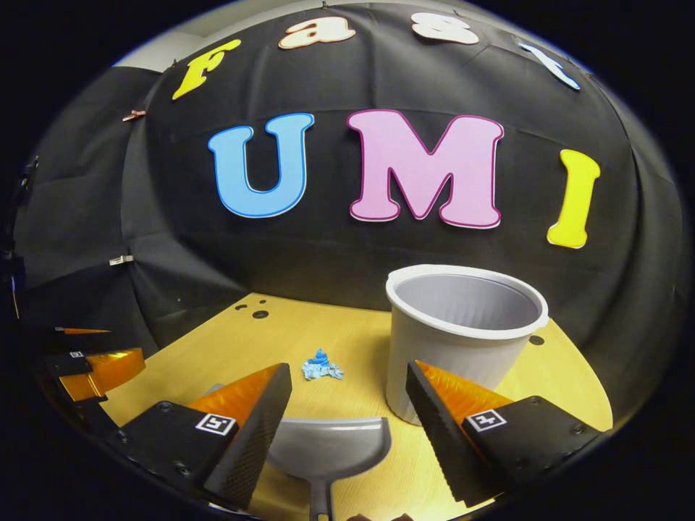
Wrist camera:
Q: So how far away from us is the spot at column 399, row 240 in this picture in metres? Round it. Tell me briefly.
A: Approximately 0.56 meters.
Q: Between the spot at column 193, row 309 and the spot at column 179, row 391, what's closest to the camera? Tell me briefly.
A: Looks like the spot at column 179, row 391.
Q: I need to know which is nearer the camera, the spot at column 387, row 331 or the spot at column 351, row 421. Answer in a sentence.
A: The spot at column 351, row 421 is in front.
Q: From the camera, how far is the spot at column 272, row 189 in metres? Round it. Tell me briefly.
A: 0.59 meters.
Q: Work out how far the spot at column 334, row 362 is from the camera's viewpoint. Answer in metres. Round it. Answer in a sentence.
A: The spot at column 334, row 362 sits about 0.45 meters away.
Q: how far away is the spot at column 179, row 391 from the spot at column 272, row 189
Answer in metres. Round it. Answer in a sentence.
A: It's about 0.60 meters.
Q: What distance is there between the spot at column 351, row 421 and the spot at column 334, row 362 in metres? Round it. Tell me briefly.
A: Around 0.17 meters.
